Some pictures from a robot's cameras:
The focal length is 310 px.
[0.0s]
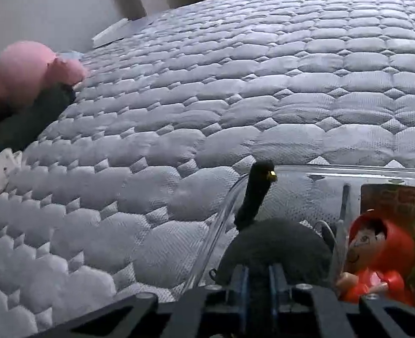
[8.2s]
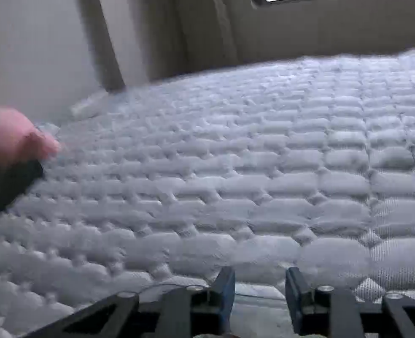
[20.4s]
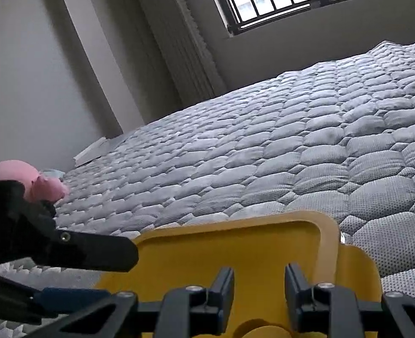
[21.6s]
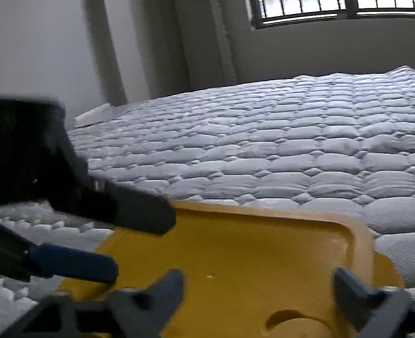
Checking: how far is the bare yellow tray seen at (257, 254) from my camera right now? 0.191 m
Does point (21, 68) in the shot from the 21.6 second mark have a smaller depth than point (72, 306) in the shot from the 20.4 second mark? no
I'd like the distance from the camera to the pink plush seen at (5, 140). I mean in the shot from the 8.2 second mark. 0.813 m
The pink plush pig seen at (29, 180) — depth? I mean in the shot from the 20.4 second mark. 0.931 m
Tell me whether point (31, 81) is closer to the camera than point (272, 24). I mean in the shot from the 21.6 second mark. yes
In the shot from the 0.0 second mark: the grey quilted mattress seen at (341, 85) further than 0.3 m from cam yes
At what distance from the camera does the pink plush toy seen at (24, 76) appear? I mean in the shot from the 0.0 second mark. 0.763 m
